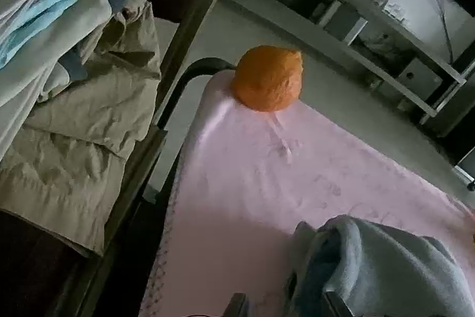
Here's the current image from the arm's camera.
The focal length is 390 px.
viewer distance to the pink blanket at [254, 175] - 43.0 cm
the orange plush toy at [268, 74] depth from viewpoint - 48.2 cm
the orange plush toy at [268, 74] aperture needed - 8.9 cm
